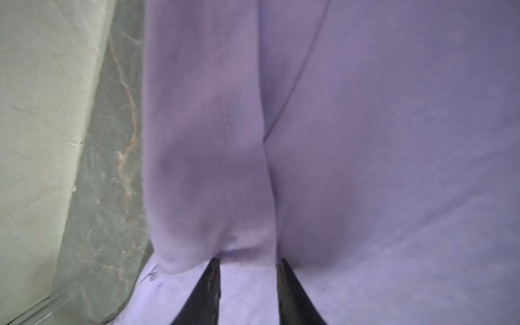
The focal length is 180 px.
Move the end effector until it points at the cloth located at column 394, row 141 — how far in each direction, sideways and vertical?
right: 5.3 cm and up: 6.5 cm
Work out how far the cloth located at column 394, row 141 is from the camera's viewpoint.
6.5 cm
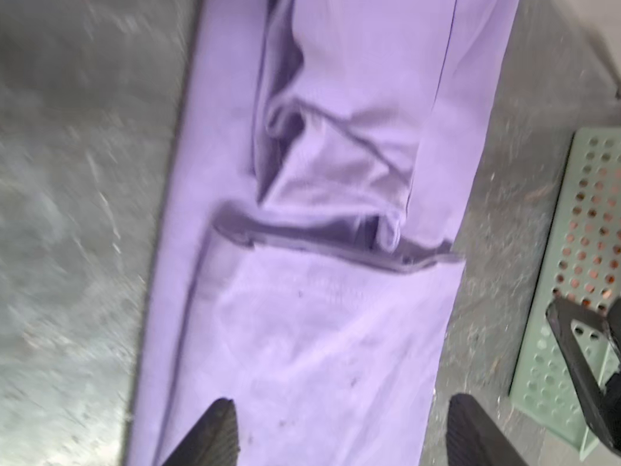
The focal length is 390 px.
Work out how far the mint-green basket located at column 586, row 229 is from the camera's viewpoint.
43.4 cm
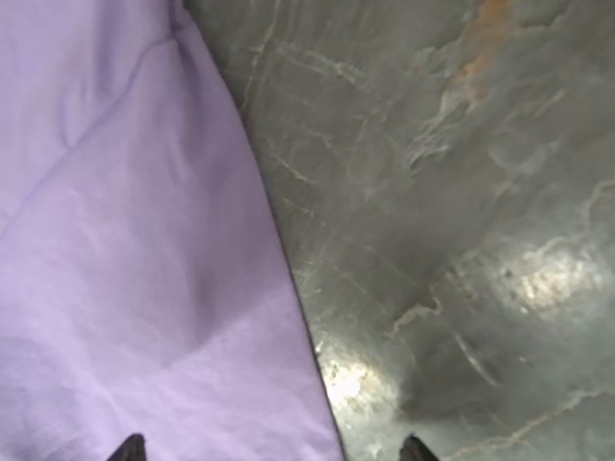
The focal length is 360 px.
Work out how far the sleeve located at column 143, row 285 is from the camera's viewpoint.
11.6 cm
